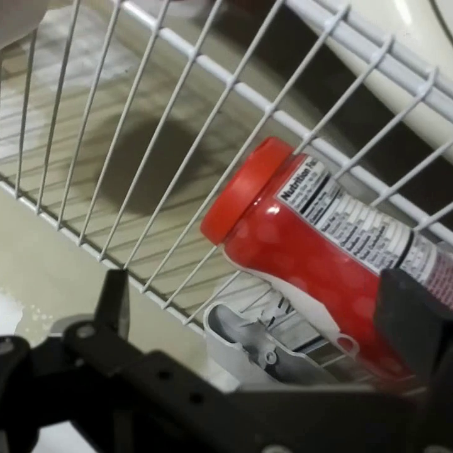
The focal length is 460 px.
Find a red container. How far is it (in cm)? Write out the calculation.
Position in the image: (302, 234)
Opposite edges: (301, 314), (378, 210)
Size in the image = sqrt((378 - 301)^2 + (314 - 210)^2) = 129 px
True size ≈ 6.3 cm
Depth = focal length * true size / size in the image = 460 * 6.3 / 129 = 22.5 cm
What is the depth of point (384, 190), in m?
0.241
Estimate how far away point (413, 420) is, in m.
0.077
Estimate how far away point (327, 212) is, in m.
0.213
